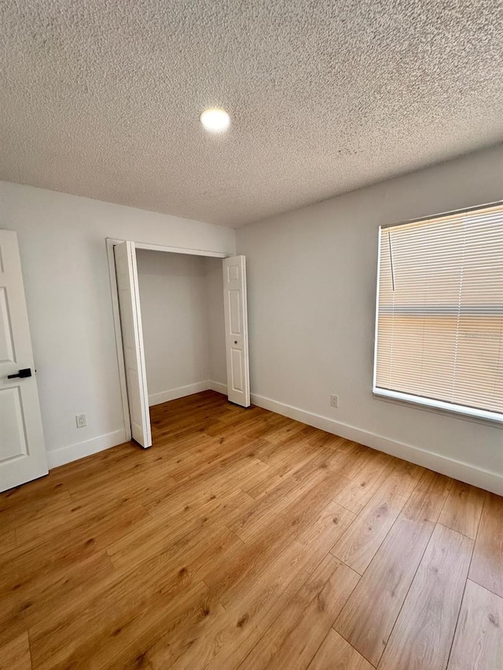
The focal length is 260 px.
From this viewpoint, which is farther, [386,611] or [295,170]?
[295,170]

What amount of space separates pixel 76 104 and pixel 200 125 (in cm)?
62

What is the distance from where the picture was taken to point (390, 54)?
1.09 m

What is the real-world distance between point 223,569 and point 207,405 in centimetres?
248

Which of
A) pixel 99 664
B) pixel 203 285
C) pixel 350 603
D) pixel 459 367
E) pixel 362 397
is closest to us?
pixel 99 664

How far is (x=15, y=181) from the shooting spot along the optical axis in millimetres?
2137

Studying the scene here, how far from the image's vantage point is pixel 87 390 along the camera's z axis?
2.62 metres

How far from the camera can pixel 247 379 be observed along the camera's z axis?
3.64 meters

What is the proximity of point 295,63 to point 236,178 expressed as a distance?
114cm

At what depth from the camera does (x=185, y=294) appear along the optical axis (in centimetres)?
421

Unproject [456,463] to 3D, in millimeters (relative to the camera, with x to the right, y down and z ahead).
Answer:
(1667, 1043, 2104)

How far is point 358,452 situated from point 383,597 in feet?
4.31

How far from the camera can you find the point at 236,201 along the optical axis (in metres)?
2.71

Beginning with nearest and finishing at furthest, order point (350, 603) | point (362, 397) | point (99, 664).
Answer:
1. point (99, 664)
2. point (350, 603)
3. point (362, 397)

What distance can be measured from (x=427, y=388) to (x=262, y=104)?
2.41 metres

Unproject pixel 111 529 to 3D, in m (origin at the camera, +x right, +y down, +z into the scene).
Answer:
(-0.94, 1.31, 1.74)

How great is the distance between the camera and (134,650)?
1.11m

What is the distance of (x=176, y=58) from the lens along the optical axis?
1.07m

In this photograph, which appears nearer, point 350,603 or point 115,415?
point 350,603

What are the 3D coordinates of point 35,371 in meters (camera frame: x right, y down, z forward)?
(-1.91, 0.32, 2.29)

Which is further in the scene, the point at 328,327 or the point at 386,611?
the point at 328,327

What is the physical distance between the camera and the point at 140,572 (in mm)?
1445

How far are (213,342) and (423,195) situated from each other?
134 inches
